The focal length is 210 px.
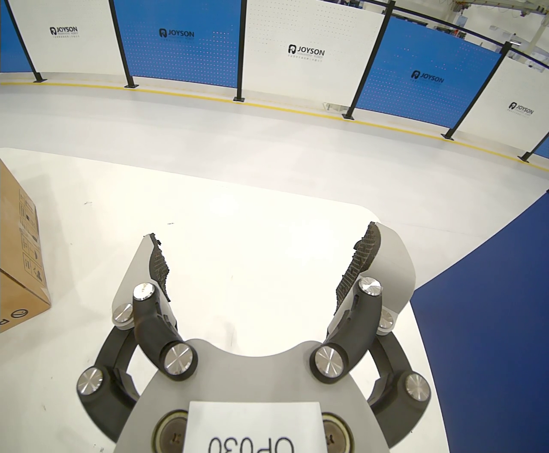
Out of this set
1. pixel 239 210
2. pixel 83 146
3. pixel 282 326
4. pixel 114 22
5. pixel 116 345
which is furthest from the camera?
pixel 114 22

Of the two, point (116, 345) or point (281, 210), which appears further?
point (281, 210)

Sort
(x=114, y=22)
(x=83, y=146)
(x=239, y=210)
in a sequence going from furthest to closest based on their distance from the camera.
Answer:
(x=114, y=22), (x=83, y=146), (x=239, y=210)

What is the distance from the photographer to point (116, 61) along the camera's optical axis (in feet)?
7.541

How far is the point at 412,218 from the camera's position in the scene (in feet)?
4.565

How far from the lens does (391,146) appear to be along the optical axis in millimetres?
2100

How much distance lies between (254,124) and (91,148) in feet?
4.610

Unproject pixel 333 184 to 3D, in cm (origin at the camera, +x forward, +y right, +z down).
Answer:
(155.0, 53.9, -28.2)

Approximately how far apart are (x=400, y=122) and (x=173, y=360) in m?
3.263

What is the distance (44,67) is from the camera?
2.338 metres

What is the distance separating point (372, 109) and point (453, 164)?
1090 mm

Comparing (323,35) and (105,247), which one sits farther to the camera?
(323,35)

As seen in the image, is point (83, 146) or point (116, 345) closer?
point (116, 345)

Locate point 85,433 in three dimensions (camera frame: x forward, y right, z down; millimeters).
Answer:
(194, -181, 219)

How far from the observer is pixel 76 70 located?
2378 millimetres

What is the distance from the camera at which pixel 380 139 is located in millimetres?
2179

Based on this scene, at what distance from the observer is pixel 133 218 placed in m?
0.384

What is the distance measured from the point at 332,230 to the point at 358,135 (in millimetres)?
2207

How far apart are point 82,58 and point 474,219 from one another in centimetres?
429.2

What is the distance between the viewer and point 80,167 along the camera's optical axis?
1.497 ft

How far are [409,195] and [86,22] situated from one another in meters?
3.640

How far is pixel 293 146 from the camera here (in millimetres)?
1869

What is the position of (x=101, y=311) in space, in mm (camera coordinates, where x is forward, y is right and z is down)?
(278, -216, 121)
